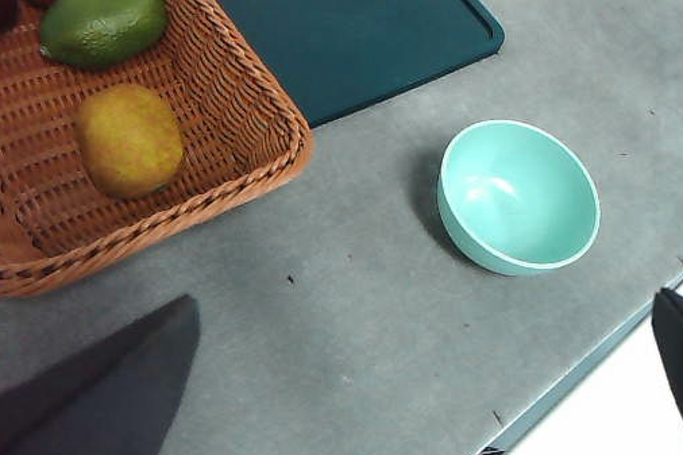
Question: Would swinging the camera right bring the bowl near <516, 195> closer to the middle of the image?
(1) no
(2) yes
Answer: (2)

Question: Does moving the bowl near <516, 195> to the image centre require increasing its x-coordinate?
(1) yes
(2) no
Answer: (2)

